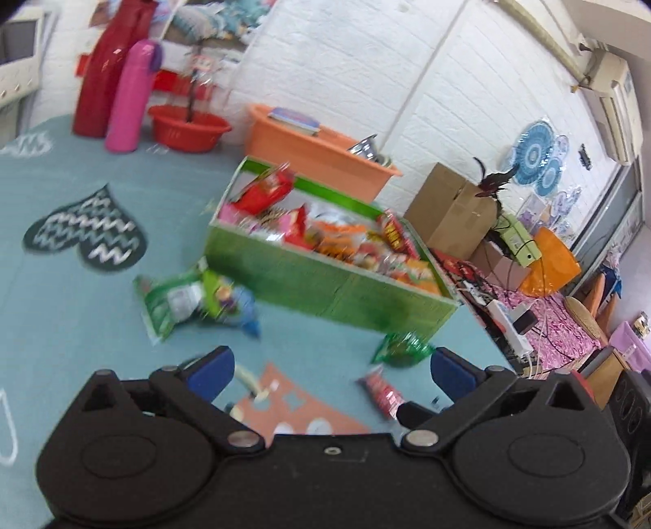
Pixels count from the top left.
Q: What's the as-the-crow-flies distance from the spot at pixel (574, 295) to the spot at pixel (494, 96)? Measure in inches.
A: around 88.0 inches
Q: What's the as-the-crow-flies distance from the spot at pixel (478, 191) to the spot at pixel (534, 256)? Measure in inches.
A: around 14.0 inches
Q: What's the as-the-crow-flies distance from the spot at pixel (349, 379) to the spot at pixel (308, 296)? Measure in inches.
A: around 3.3 inches
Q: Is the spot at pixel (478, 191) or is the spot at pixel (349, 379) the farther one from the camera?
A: the spot at pixel (478, 191)
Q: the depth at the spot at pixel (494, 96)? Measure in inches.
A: around 29.0 inches
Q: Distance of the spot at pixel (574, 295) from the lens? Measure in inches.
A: around 81.2 inches
